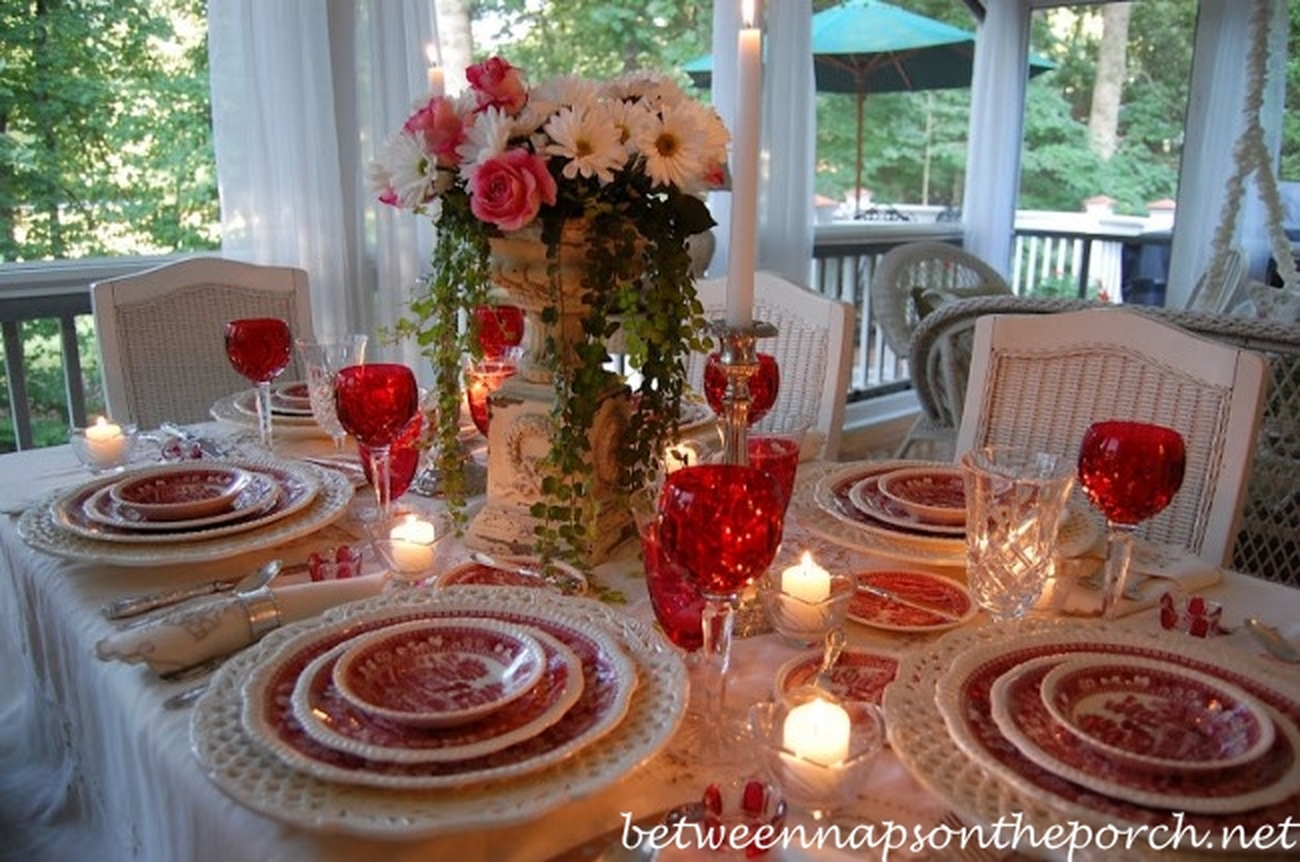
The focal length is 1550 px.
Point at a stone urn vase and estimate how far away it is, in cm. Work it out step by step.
Position in the image: (539, 403)
Opposite edges: (535, 547), (539, 231)
Apparent span = sqrt((539 - 535)**2 + (547 - 231)**2) = 316 px
Physical span ~ 28.4 cm
Depth = focal length * physical span / apparent span = 1550 * 28.4 / 316 = 139.3 cm
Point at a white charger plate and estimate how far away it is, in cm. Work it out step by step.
Position in the image: (451, 803)
Opposite edges: (203, 767), (683, 699)
Apparent span = sqrt((683 - 203)**2 + (767 - 699)**2) = 485 px
Physical span ~ 29.6 cm
Depth = focal length * physical span / apparent span = 1550 * 29.6 / 485 = 94.6 cm
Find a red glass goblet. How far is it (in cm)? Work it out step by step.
Position in the image: (719, 565)
Opposite edges: (715, 765), (723, 465)
Apparent span = sqrt((723 - 715)**2 + (765 - 465)**2) = 300 px
Physical span ~ 20.2 cm
Depth = focal length * physical span / apparent span = 1550 * 20.2 / 300 = 104.4 cm
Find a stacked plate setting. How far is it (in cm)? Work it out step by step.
Position in the image: (441, 711)
Opposite edges: (197, 739), (685, 679)
Apparent span = sqrt((685 - 197)**2 + (739 - 679)**2) = 492 px
Physical span ~ 32.0 cm
Depth = focal length * physical span / apparent span = 1550 * 32.0 / 492 = 100.8 cm
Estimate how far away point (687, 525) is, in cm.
104.1
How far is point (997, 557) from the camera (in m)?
1.198
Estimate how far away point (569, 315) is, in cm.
136.5
